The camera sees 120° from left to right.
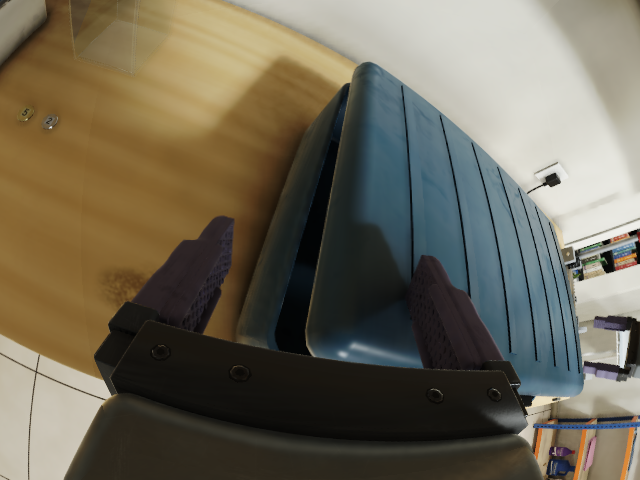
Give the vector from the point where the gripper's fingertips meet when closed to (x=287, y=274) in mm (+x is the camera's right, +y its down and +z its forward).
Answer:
(-27, 15, 70)

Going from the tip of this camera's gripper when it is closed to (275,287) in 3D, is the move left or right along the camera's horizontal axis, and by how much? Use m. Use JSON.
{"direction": "left", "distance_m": 0.036}

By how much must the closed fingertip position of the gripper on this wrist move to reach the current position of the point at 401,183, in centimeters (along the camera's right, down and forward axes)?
(5.5, -5.0, 5.5)

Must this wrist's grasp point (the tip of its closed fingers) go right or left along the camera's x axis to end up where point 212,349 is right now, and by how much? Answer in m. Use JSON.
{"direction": "left", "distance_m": 0.026}

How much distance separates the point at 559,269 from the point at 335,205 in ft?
1.330

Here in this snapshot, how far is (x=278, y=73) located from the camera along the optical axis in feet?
1.401

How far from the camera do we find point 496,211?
0.290 metres

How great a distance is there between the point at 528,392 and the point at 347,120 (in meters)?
0.302

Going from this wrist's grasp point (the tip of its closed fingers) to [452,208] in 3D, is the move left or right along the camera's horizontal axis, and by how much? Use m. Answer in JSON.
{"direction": "right", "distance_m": 0.107}

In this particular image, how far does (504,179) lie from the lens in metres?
0.352

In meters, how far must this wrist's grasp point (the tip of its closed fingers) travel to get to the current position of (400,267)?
0.048

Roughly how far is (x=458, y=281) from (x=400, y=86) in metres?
0.222

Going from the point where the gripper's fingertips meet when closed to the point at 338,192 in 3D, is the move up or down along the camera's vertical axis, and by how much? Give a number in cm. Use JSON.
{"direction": "up", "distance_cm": 4.1}

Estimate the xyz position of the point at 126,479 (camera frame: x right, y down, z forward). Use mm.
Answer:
(-30, 37, 30)

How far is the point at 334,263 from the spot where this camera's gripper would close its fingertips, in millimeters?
8

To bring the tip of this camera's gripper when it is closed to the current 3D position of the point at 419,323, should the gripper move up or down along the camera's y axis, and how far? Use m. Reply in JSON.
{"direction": "down", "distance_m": 0.029}

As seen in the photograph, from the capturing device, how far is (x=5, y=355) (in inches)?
23.23

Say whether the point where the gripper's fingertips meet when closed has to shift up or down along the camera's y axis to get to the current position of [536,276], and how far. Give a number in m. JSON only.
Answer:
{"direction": "down", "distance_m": 0.032}

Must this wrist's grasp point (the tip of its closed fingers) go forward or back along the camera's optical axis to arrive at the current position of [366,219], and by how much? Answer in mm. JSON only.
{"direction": "forward", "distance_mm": 21}

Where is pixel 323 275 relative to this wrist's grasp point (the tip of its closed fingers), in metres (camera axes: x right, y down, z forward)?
(-0.001, 0.008, 0.007)
